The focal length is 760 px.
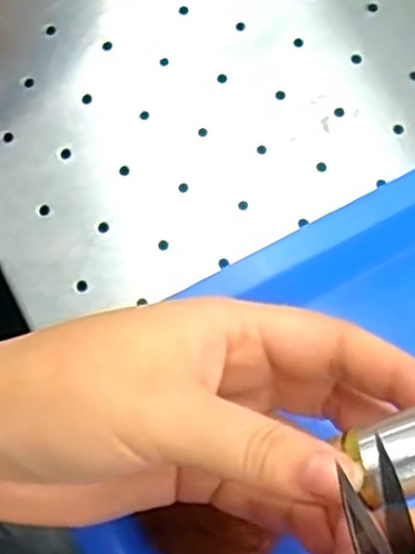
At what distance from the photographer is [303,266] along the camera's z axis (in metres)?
0.303

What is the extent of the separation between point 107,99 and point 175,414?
207mm

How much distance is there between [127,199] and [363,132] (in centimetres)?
11.0

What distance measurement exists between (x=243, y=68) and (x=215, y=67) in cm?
1.3

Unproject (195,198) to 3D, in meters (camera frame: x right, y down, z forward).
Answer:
(-0.005, -0.034, 0.345)

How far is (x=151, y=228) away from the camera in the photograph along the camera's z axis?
34.4cm

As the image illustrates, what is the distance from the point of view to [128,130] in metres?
0.354

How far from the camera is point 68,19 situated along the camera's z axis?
1.233ft

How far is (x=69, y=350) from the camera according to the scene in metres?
0.203

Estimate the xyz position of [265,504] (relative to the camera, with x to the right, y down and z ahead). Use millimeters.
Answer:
(17, 68, 220)

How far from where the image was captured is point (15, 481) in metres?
0.207

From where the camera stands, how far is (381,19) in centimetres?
36.2

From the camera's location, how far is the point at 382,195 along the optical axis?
1.001 ft

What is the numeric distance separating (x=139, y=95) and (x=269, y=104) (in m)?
0.059

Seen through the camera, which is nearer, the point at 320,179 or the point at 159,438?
the point at 159,438

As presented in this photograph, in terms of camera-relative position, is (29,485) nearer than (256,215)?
Yes

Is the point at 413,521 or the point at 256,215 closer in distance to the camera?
the point at 413,521

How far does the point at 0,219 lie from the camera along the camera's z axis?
346 mm

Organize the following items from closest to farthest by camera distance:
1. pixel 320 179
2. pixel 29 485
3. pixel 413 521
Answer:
1. pixel 413 521
2. pixel 29 485
3. pixel 320 179

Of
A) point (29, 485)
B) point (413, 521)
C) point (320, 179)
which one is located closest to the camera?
point (413, 521)

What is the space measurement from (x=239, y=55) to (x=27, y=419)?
0.225 meters

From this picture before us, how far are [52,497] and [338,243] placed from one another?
0.153 m

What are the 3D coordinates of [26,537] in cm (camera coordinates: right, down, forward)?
(-10.7, 15.5, 44.6)
